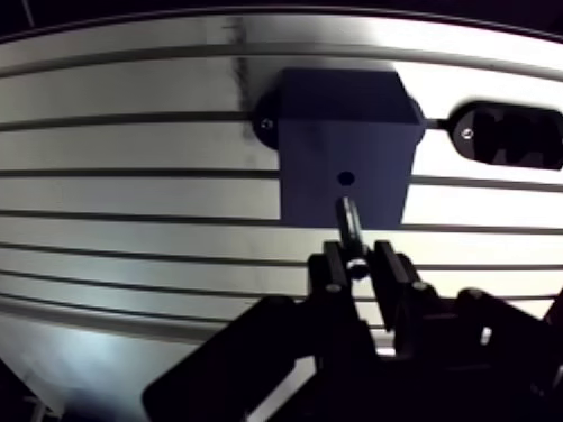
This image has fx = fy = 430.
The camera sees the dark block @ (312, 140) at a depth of 8.8 in.
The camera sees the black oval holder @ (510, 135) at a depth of 10.1 in.
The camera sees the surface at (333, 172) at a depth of 9.3 in.
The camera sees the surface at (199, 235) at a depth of 14.8 in.
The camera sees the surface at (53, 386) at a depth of 25.2 in.
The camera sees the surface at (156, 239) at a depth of 15.1 in.
